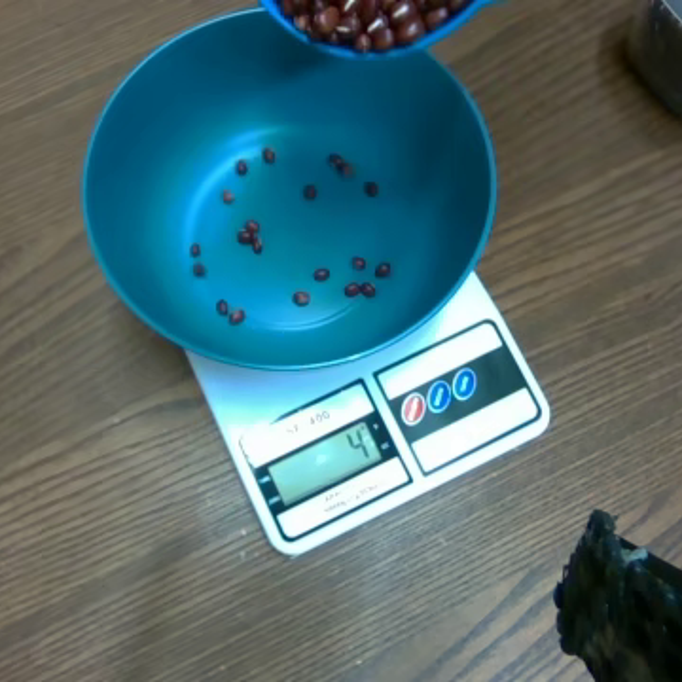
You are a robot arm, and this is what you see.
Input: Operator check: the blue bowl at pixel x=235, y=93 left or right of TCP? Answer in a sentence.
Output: To center on the blue bowl at pixel x=235, y=93, the arm must translate left.
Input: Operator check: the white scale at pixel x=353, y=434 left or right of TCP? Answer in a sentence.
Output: To center on the white scale at pixel x=353, y=434, the arm must translate right.
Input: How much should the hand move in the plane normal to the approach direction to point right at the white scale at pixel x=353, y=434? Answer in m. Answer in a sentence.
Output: The in-plane displacement from the gripper axis to the white scale at pixel x=353, y=434 amounts to 0.033 metres right and 0.100 metres down.
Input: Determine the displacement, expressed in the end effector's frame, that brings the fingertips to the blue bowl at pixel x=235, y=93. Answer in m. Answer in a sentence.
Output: The hand-frame displacement from the fingertips to the blue bowl at pixel x=235, y=93 is 0.025 metres left, 0.049 metres up and 0.256 metres forward.
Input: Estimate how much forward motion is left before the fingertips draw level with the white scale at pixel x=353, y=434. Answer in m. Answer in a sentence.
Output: In the gripper's forward direction, the gap from the tips to the white scale at pixel x=353, y=434 measures 0.179 metres.
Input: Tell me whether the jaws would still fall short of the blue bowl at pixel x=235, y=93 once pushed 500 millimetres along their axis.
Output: no
